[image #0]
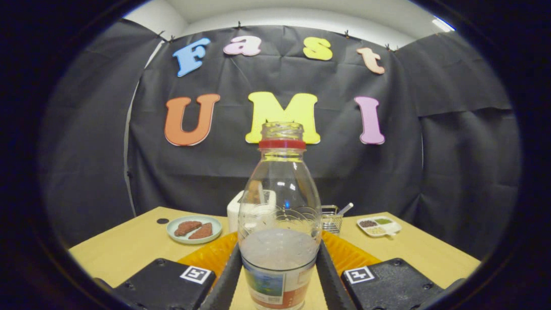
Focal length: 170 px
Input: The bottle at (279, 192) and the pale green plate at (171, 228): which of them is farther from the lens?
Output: the pale green plate
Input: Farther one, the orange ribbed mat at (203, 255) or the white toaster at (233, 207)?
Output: the white toaster
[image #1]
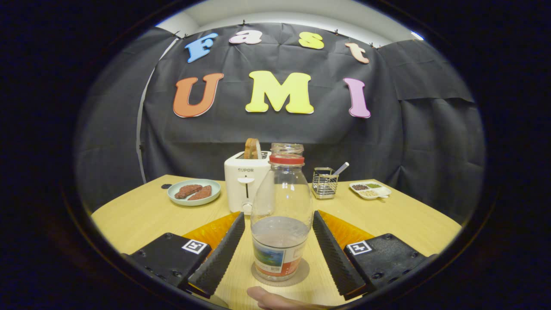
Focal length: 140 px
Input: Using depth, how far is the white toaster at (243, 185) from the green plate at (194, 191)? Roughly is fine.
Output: 10 inches
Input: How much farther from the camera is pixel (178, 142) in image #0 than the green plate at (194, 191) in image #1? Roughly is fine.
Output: 12 inches
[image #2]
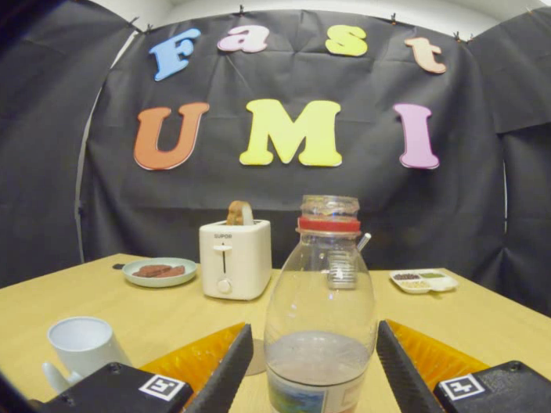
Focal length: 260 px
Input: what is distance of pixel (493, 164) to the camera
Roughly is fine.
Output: 30 inches
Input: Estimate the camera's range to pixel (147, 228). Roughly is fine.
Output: 34 inches
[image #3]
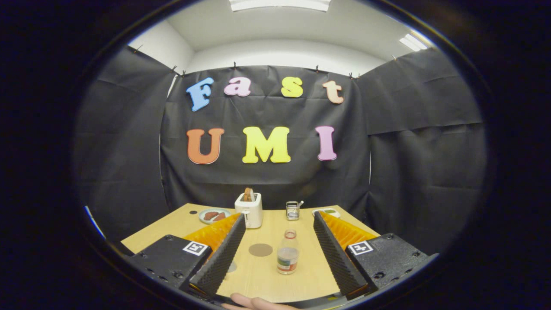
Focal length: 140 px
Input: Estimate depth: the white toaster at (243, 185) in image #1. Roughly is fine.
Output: 13 inches
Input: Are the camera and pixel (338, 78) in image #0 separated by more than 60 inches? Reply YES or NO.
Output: NO
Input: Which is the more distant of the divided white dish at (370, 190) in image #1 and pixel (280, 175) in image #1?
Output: the divided white dish at (370, 190) in image #1
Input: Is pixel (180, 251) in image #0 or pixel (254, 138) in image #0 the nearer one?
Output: pixel (180, 251) in image #0
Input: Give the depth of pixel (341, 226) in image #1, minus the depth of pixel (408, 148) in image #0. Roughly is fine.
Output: -25 inches
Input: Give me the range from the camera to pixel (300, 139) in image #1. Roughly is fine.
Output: 26 inches
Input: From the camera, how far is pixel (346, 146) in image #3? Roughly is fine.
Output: 42 inches
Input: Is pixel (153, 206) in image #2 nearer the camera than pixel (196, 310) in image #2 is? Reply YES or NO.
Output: NO
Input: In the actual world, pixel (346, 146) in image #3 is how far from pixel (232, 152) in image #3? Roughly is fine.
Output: 35 inches
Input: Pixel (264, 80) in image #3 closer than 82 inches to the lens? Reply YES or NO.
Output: YES
